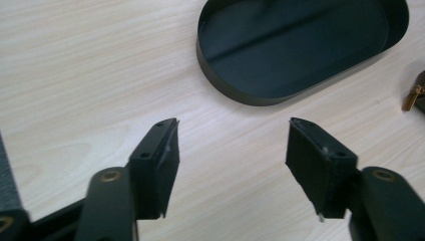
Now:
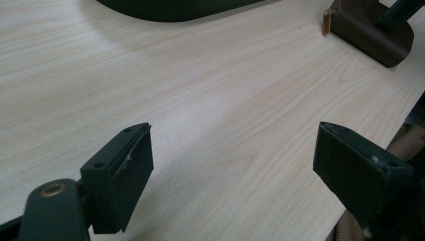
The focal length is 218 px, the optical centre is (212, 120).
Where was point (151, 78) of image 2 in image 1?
[250, 161]
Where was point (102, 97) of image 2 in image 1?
[220, 176]
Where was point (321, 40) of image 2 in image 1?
[398, 116]
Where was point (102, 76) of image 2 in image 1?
[219, 159]
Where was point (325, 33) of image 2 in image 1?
[405, 110]
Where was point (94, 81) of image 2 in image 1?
[215, 163]
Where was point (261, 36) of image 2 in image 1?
[338, 116]
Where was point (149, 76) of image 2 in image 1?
[249, 159]
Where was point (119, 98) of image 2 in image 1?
[230, 177]
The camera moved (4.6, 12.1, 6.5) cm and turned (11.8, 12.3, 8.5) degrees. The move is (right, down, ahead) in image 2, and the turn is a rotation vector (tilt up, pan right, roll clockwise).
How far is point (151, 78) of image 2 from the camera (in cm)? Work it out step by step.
Match in image 1: (250, 161)
Lens distortion: small
Without the rotation = (250, 161) rotated by (-11.8, -12.3, -8.5) degrees = (213, 206)
Disparity in y = 206 − 78 = 128 px
Pixels from centre = 206 − 120 = 86 px
Depth = (focal length × move down − pixels from centre × move ahead) ÷ disparity = (218 × 12.1 − 86 × 6.5) ÷ 128 = (2637.8 − 559) ÷ 128 = 2078.8 ÷ 128 = 16.2 cm
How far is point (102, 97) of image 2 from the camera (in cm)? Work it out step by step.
Match in image 1: (220, 176)
Lens distortion: small
Without the rotation = (220, 176) rotated by (-11.8, -12.3, -8.5) degrees = (184, 230)
Disparity in y = 230 − 97 = 133 px
Pixels from centre = 230 − 120 = 110 px
Depth = (focal length × move down − pixels from centre × move ahead) ÷ disparity = (218 × 12.1 − 110 × 6.5) ÷ 133 = (2637.8 − 715) ÷ 133 = 1922.8 ÷ 133 = 14.5 cm
